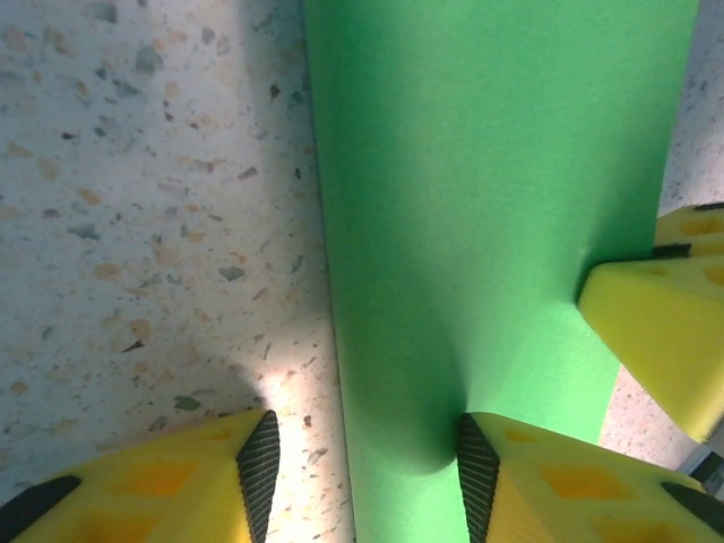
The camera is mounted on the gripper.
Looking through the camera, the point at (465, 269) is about 8.6 cm away.
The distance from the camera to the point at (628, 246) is 11.0 cm.
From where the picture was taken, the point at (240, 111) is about 7.0 cm away.
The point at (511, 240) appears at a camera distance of 8.9 cm.
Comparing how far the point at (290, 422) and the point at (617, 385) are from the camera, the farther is the point at (617, 385).
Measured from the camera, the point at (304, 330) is 9.2 cm away.
